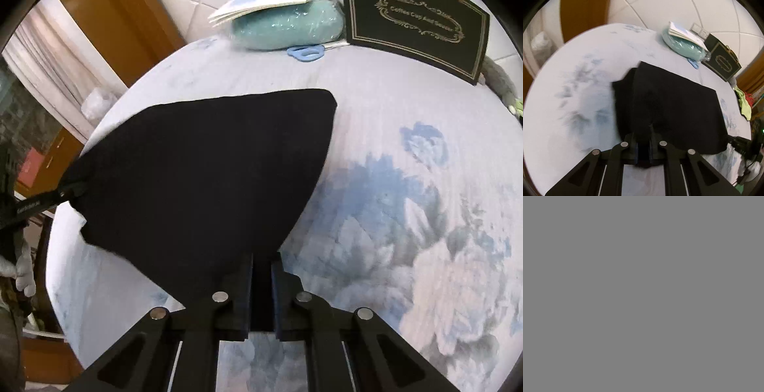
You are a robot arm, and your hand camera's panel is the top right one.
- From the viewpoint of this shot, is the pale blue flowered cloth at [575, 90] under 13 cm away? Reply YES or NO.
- NO
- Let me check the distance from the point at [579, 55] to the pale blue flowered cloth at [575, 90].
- 14.6 cm
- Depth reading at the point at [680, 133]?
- 17.6 cm
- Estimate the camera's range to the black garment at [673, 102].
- 20.8 cm
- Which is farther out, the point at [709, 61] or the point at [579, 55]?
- the point at [709, 61]
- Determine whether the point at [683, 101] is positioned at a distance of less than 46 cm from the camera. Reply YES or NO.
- YES
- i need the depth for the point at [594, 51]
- 24.6 cm
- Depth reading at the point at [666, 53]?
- 33.5 cm
